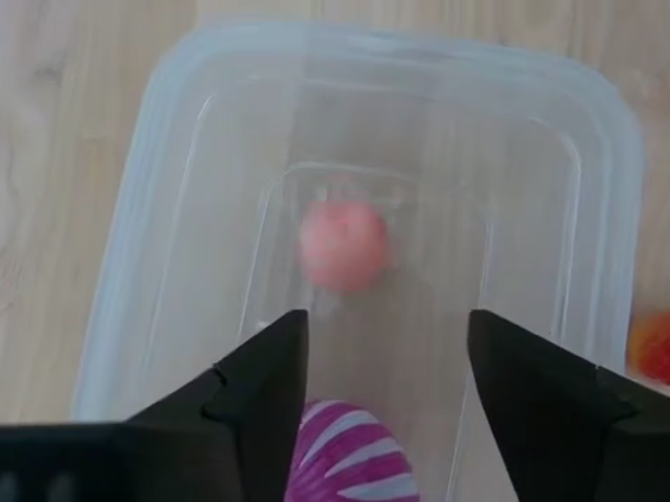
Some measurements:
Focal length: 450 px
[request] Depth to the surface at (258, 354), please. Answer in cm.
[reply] 8.0 cm from the camera.
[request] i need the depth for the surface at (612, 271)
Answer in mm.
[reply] It's roughly 99 mm from the lens.
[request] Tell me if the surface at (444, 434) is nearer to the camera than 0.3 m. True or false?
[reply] True.
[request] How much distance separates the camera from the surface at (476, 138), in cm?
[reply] 15.9 cm or so.
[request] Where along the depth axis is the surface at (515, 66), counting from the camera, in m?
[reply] The camera is 0.107 m from the surface at (515, 66).
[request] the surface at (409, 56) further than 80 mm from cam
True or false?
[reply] True.
